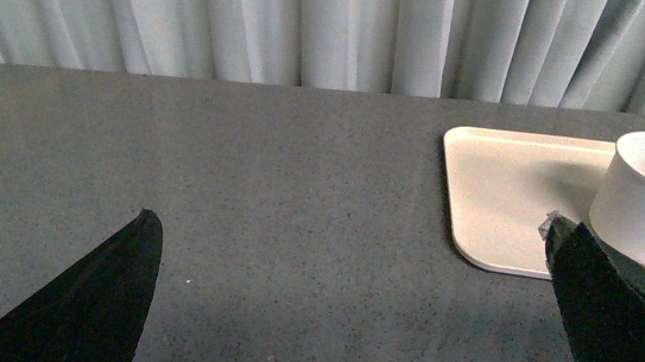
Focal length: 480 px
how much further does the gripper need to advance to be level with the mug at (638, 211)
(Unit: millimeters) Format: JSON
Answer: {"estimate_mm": 208}
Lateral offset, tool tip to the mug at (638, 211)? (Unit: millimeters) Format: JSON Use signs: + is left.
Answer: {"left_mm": -251}
